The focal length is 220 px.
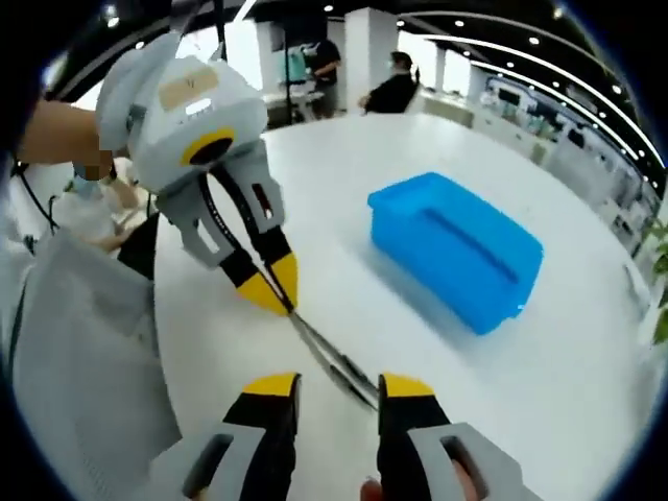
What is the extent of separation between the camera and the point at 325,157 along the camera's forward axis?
408 mm

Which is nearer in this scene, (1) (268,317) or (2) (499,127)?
(1) (268,317)

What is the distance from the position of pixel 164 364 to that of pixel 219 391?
7.1 cm

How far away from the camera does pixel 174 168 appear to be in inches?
3.00

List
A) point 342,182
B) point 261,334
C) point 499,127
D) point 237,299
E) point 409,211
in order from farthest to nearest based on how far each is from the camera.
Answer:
1. point 499,127
2. point 342,182
3. point 409,211
4. point 237,299
5. point 261,334

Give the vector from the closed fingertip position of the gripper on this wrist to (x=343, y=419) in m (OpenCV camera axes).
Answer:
(0.001, 0.046, 0.004)

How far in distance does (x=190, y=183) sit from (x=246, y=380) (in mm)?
149

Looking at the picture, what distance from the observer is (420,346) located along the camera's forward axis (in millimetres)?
164

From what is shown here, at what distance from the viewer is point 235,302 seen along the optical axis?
195 mm

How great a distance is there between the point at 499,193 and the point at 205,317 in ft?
1.653

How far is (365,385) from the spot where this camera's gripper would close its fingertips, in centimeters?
3.7

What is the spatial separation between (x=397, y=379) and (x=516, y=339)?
0.160 metres

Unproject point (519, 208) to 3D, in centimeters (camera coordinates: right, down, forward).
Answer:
(34.1, -10.9, 30.0)

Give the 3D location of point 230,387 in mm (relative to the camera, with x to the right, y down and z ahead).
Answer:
(-85, 97, 142)

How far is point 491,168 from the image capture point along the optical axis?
0.410 m

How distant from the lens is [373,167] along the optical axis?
1.213 ft

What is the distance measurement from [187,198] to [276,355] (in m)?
0.134

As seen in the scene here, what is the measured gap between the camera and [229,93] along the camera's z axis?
0.232ft

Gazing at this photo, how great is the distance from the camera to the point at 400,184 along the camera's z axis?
8.67 inches

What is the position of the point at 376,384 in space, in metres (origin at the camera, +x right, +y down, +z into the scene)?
(0.029, 0.088, 0.145)

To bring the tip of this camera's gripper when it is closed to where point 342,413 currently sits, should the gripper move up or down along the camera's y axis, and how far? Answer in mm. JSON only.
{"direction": "down", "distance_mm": 43}

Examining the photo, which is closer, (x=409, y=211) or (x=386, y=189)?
(x=386, y=189)

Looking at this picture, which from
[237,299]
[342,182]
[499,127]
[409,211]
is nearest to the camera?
[237,299]

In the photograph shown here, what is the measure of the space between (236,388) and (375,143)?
1.748 feet

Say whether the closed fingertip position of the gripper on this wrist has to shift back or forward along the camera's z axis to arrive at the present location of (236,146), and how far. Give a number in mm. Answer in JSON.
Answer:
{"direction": "back", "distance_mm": 32}

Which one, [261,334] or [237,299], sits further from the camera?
[237,299]

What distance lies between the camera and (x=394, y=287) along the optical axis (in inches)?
7.95
